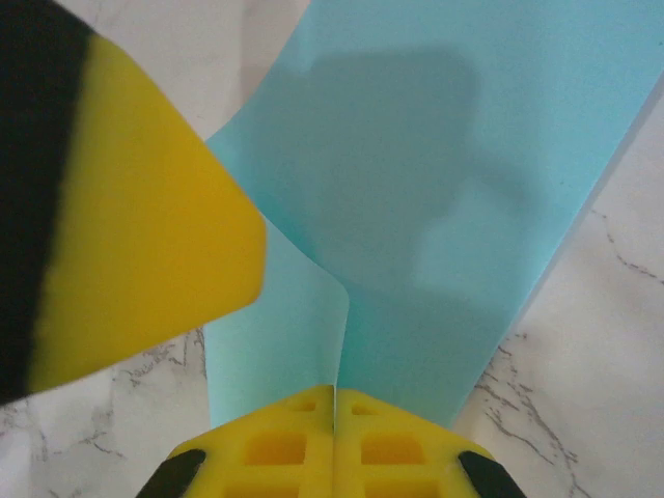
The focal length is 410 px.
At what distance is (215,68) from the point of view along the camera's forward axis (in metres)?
0.141

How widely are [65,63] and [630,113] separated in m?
0.104

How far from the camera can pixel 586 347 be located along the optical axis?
0.081m

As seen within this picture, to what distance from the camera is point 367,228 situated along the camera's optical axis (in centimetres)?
10.5

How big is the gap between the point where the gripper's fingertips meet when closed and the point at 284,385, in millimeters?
17

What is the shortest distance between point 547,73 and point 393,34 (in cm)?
4.3

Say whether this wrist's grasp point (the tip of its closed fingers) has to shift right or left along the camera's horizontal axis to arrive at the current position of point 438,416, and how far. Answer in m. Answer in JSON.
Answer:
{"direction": "right", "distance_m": 0.023}

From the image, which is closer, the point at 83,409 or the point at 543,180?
the point at 543,180

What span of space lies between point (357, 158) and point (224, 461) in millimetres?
79

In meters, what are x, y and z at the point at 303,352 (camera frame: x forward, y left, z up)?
(0.104, 0.007, -0.025)

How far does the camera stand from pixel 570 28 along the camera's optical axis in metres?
0.098

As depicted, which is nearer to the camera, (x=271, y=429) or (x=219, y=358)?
(x=271, y=429)

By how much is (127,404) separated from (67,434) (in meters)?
0.025

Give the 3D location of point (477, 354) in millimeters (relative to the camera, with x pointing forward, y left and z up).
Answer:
(89, -32, -22)

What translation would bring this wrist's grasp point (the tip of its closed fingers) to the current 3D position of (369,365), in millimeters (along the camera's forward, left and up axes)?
(4, -8, 9)

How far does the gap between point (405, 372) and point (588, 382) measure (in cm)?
3.7

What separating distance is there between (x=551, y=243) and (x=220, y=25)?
13.1cm

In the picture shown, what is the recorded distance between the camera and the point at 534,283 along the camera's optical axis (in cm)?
8.8

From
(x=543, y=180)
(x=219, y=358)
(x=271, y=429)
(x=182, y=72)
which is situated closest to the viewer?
(x=271, y=429)

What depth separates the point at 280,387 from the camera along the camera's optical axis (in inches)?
4.10

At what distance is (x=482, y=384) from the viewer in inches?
3.42

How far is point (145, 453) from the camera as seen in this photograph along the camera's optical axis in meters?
0.115

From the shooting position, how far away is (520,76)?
0.100 metres

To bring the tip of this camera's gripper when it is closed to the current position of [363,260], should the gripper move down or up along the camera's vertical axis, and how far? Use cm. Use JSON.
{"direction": "up", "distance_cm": 3.4}

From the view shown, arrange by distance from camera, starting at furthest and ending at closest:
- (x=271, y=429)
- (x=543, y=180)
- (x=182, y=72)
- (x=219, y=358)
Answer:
(x=182, y=72) > (x=219, y=358) > (x=543, y=180) > (x=271, y=429)

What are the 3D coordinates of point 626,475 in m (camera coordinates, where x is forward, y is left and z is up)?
(0.075, -0.054, -0.041)

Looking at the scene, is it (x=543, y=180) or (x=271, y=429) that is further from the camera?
(x=543, y=180)
